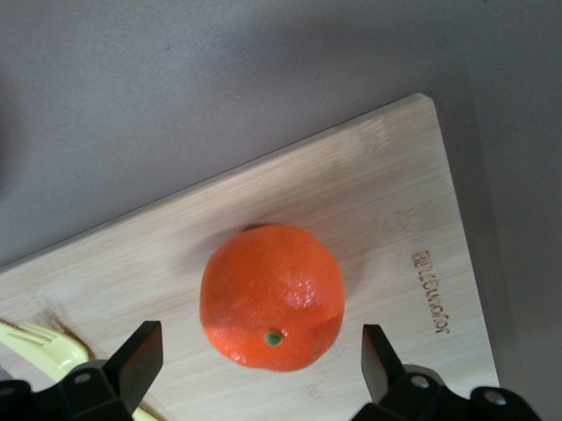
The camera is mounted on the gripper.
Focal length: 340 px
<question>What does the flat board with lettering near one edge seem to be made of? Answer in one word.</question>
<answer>Wood</answer>
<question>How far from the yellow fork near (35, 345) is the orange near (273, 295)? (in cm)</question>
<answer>19.3 cm</answer>
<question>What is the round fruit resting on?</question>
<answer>A light cutting board</answer>
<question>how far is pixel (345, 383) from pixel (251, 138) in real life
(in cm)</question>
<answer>19.0 cm</answer>
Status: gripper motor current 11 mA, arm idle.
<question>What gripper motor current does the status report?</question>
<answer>The gripper motor current is reported as 11 mA.</answer>
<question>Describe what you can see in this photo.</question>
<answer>An orange with a small green stem spot sits on a pale board, with part of a yellow fork at the lower left. The board rests on a plain grey surface. Two black gripper fingers reach in from the bottom of the view.</answer>
